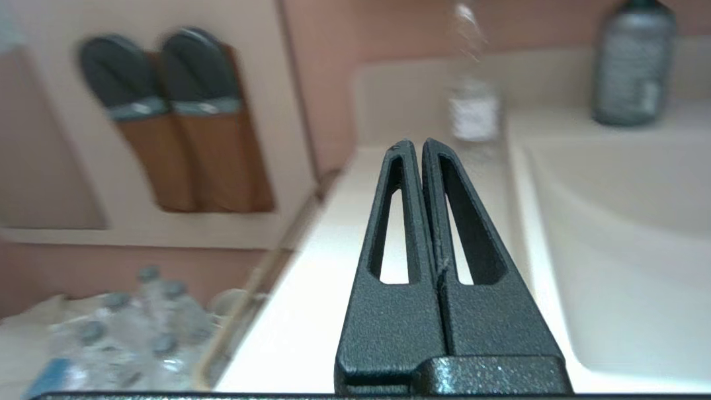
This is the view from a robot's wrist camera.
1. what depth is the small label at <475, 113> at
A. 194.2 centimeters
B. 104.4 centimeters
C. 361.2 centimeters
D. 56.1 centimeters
D
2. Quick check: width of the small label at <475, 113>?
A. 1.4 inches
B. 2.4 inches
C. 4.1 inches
B
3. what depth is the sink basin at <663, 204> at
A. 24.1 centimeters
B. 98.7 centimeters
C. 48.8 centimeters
C
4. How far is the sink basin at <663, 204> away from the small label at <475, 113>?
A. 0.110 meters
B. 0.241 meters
B
